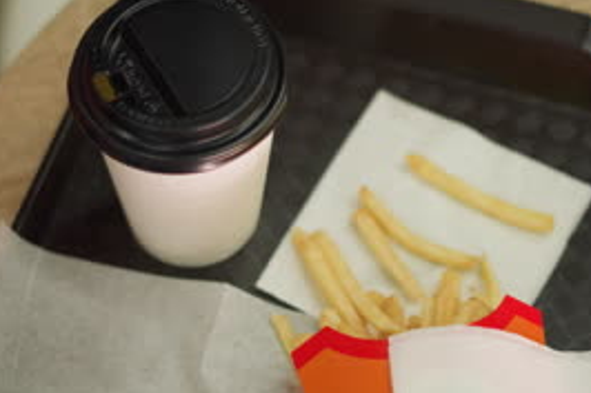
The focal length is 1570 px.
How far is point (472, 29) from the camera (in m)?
0.776
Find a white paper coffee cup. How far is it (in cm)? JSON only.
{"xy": [183, 114], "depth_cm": 64.7}
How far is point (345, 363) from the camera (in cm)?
68.5
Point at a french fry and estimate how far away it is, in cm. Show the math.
Location: (478, 196)
Edges: (407, 163), (549, 232)
Size in pixels = sqrt((549 - 407)**2 + (232 - 163)**2) = 158 px
Physical size ~ 7.5 cm
Depth = focal length * physical size / size in pixels = 1570 * 7.5 / 158 = 74.5 cm
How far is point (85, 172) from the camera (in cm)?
76.9
